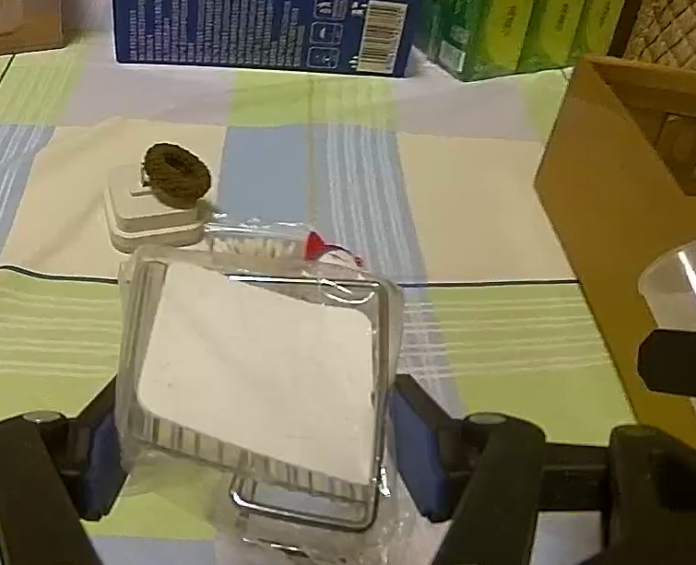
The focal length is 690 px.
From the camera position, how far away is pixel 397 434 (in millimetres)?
134

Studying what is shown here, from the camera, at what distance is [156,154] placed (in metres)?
0.429

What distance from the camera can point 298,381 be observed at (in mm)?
144

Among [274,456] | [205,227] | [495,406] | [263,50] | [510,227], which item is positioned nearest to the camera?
[274,456]

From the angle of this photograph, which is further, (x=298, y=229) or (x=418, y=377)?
(x=298, y=229)

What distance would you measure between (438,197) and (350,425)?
1.346 ft

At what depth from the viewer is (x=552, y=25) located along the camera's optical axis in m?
0.678

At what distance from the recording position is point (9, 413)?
33.8 cm

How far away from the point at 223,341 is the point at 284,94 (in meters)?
0.473

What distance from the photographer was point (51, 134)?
50.5 cm

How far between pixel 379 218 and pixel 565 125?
16.3 centimetres

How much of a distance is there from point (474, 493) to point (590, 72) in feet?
1.460

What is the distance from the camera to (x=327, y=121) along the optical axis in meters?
0.575

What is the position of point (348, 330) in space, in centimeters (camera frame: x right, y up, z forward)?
(0.0, -1.1, 15.5)

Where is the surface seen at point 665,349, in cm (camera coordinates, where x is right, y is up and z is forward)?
(9.1, -2.1, 18.2)

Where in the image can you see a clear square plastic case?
[259,366]

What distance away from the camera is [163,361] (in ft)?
0.454

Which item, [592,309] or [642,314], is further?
[592,309]
